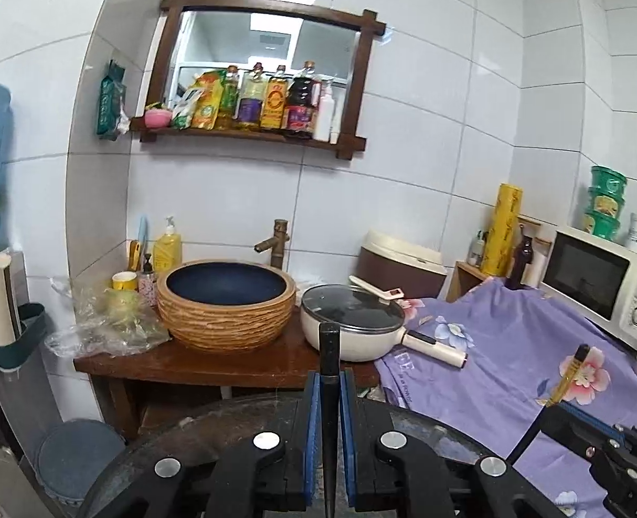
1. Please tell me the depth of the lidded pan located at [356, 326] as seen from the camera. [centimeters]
About 74.3 centimeters
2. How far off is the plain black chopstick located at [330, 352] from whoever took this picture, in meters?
About 0.112 meters
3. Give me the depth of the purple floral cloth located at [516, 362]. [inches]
About 29.8 inches
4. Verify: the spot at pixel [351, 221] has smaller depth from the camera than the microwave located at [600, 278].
No
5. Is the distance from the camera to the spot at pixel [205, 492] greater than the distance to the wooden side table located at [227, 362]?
No
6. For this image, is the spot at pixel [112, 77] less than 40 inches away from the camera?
Yes
